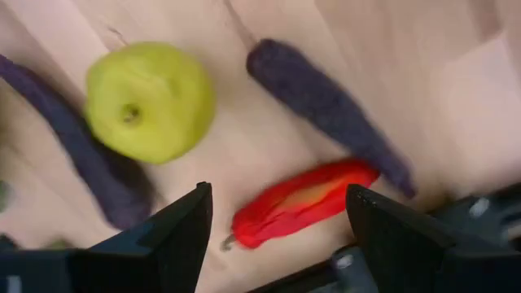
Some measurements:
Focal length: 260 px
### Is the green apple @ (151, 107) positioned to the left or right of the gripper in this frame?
left

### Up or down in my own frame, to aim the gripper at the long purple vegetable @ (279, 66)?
up

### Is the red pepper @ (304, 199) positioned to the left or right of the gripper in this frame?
right

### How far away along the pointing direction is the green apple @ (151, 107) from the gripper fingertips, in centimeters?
approx. 4.5 cm

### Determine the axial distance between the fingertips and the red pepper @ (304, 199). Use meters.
approx. 0.078 m

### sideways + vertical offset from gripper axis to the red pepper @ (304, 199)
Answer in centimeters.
2.5 cm right, 5.1 cm down

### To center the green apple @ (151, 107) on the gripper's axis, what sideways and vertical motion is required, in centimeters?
6.9 cm left, 2.7 cm up

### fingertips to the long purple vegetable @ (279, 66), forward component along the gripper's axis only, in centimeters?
approx. 6.9 cm

